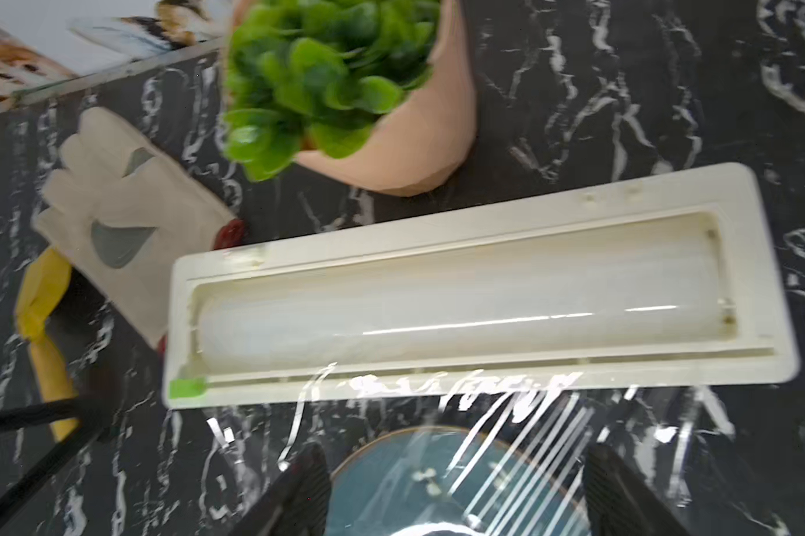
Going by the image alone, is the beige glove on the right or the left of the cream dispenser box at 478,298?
Left.
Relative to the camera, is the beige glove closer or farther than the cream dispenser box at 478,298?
Farther.
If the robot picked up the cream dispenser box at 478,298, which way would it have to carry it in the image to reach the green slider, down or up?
Down.
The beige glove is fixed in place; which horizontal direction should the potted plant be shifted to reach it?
Left.
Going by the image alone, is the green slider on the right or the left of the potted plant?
Left.
